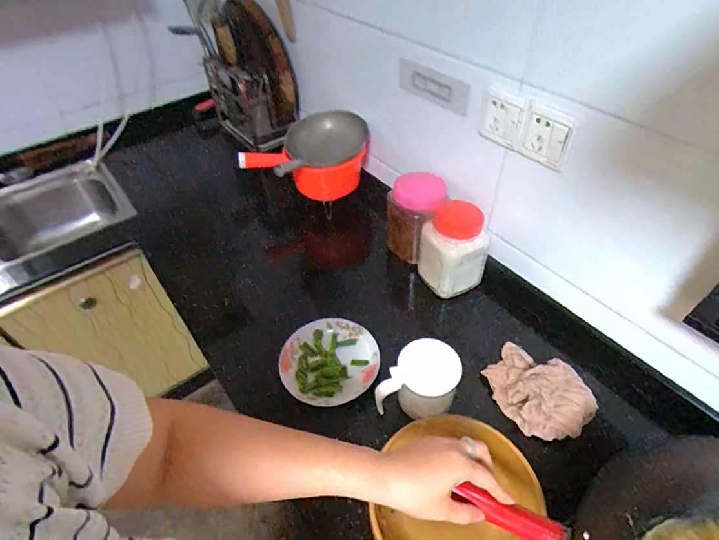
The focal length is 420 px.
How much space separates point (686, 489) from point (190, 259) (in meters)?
1.154

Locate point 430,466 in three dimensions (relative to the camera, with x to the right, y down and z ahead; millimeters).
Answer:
(70, 193, 418)

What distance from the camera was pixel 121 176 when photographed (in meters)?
1.284

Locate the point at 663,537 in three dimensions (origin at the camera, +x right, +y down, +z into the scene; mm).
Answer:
(355, 311, 494)

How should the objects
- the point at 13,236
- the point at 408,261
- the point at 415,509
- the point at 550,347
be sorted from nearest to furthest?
the point at 415,509
the point at 550,347
the point at 408,261
the point at 13,236

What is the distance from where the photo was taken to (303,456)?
1.318 feet

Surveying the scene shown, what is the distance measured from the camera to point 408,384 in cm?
64.7

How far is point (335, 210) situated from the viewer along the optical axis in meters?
1.138

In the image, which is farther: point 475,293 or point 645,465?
point 475,293

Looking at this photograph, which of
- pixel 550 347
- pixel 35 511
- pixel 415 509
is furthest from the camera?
pixel 550 347

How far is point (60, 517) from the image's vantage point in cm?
22.3

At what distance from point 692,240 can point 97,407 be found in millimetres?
749

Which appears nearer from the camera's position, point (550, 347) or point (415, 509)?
point (415, 509)

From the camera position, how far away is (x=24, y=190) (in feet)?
3.886

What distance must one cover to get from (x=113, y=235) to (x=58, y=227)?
0.321m

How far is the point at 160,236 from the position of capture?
1.167 metres

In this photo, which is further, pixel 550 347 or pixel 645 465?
pixel 550 347

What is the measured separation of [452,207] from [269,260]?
2.032 ft

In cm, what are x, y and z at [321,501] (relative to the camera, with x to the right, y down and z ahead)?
(-5.4, 33.1, 60.7)

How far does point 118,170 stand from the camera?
50.35 inches

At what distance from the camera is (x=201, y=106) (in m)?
1.485

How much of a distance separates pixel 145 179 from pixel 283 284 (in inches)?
20.97

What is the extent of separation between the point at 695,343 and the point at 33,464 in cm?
78.4
